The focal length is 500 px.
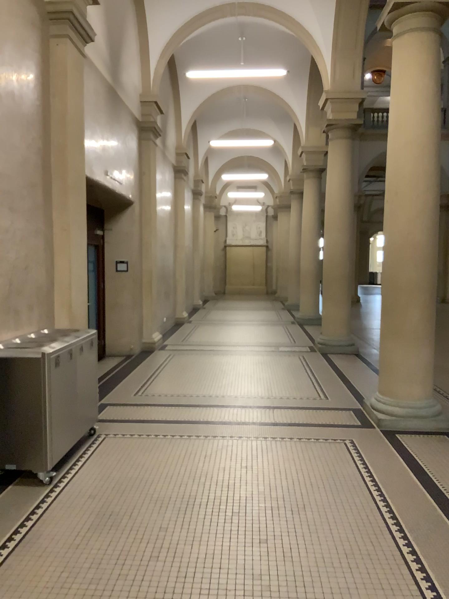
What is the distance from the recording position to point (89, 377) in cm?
477

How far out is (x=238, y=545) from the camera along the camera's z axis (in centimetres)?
293

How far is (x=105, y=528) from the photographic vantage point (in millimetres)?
3092

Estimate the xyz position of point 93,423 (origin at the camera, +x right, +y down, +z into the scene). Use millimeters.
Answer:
(-1274, 1279, 4914)

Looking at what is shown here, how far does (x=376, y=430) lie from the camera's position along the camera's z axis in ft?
15.8

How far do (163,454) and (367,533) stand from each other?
1.82 m

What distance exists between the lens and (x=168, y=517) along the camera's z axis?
3230mm

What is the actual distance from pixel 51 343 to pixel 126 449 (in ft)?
3.76

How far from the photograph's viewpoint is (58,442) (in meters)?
3.87

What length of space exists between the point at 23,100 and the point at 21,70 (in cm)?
25

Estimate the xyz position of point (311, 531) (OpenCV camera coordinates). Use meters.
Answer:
(0.54, 1.46, 3.07)

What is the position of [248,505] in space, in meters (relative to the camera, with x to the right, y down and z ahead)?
(0.16, 1.43, 3.38)

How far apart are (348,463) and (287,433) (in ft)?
2.64

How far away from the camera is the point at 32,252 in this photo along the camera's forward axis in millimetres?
4586

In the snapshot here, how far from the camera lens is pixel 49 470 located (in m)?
3.76

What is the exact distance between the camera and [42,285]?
478cm

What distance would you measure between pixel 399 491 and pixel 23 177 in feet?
13.0
